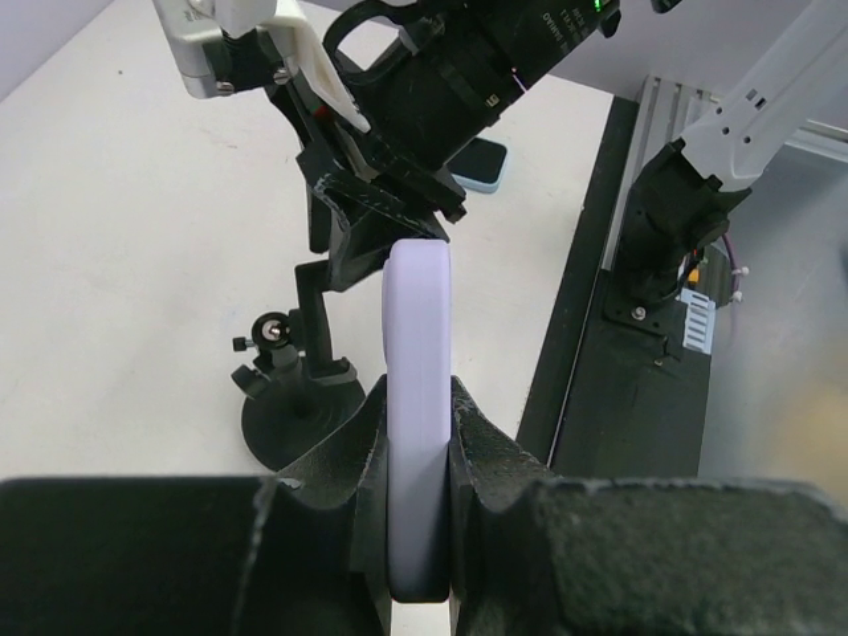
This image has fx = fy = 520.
Give your best guess for how wide the phone is. 1.2 cm
Estimate the actual length of the phone. 7.0 cm
